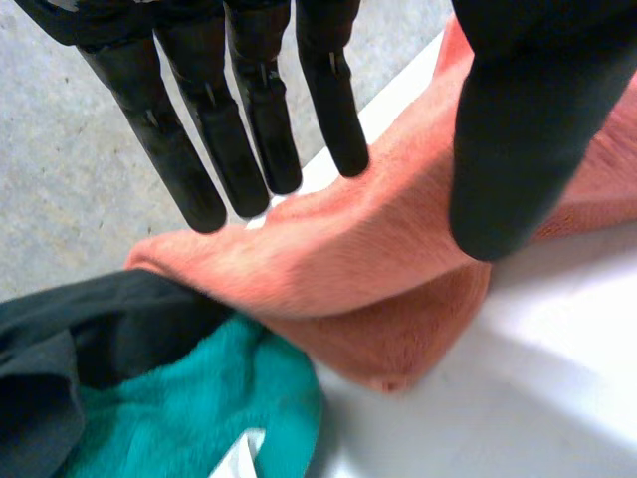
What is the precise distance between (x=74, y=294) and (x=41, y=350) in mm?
111

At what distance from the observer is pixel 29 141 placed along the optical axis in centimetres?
52.0

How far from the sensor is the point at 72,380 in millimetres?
185

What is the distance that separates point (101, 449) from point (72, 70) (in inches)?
20.89

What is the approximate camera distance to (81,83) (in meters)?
0.54

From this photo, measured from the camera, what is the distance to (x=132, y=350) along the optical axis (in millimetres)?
274

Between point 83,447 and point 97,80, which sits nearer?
point 83,447

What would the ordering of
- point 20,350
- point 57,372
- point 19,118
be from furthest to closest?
point 19,118 > point 20,350 > point 57,372

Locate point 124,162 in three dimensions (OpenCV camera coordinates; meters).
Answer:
(-0.285, -0.117, 0.569)

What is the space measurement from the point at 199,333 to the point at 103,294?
8.2 centimetres

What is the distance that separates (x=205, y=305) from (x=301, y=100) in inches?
18.35

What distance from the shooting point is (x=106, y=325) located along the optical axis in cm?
26.8

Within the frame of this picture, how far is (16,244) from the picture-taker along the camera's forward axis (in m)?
0.53

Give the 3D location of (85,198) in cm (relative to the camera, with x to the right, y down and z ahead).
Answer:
(-33.4, -6.2, 55.3)

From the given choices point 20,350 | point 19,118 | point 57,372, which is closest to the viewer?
point 57,372

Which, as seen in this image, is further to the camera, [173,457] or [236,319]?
[236,319]

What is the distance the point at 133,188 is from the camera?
578 mm

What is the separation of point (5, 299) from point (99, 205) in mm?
174

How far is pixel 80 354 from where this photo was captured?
0.26m

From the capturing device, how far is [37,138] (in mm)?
523

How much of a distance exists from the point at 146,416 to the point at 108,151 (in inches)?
18.23

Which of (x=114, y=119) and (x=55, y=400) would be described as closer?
(x=55, y=400)

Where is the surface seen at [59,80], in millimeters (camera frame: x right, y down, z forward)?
(-354, -221, 526)
